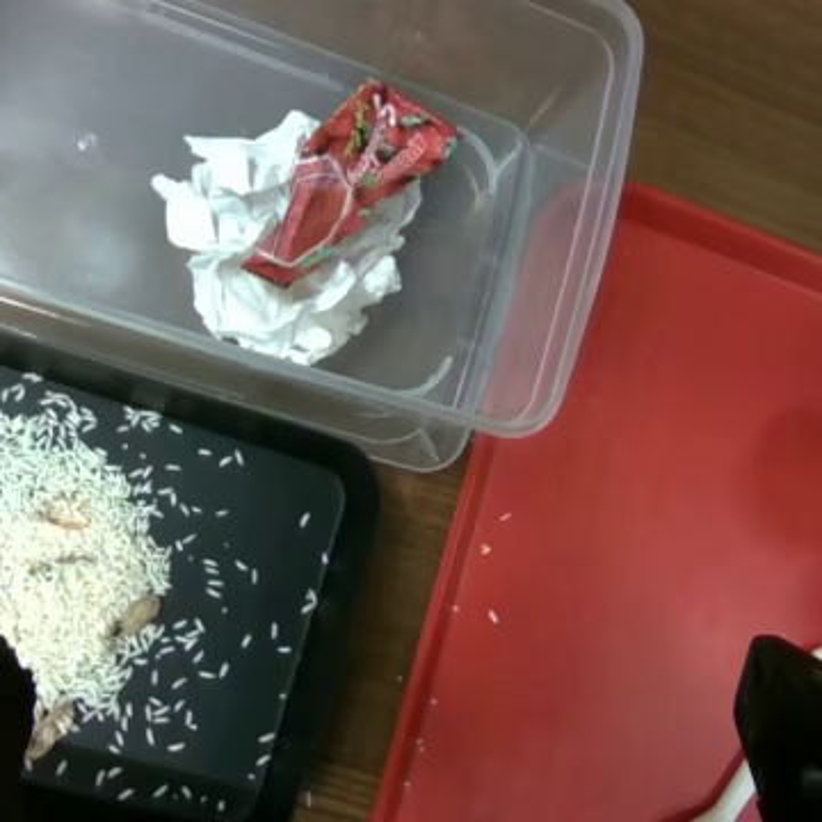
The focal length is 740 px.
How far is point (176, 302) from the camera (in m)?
0.344
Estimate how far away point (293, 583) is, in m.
0.341
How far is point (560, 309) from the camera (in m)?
0.288
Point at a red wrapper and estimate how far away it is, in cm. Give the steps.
Location: (380, 144)
Edges: (303, 149), (366, 215)
Size in the image = sqrt((366 - 303)^2 + (215 - 149)^2) = 91 px
Actual size: about 4.1 cm
Distance from the camera = focal length * actual size / size in the image = 740 * 4.1 / 91 = 33.3 cm
